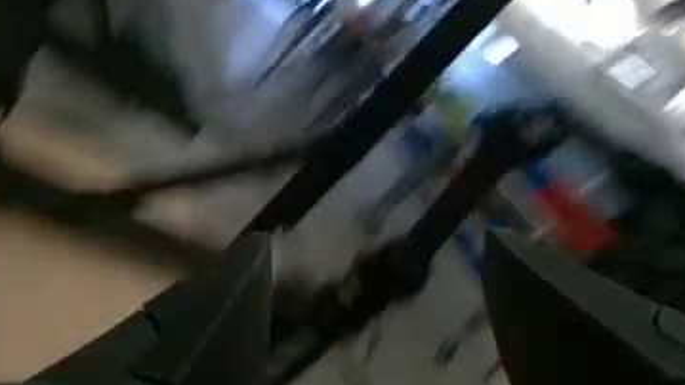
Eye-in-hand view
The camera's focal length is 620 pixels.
(1) Looking at this photo, what's the depth of the point at (x=455, y=296)? Answer in a sentence.
Solution: In this image, the depth of the point at (x=455, y=296) is roughly 4.403 meters.
(2) Which is at less depth: the point at (x=208, y=94) or the point at (x=615, y=79)? Answer in a sentence.
Solution: Comparing the point at (x=208, y=94) with the point at (x=615, y=79), the nearer to the camera is the point at (x=208, y=94).
(3) the depth at the point at (x=447, y=353)? Answer in a sentence.
Solution: The depth at the point at (x=447, y=353) is 3.853 meters.
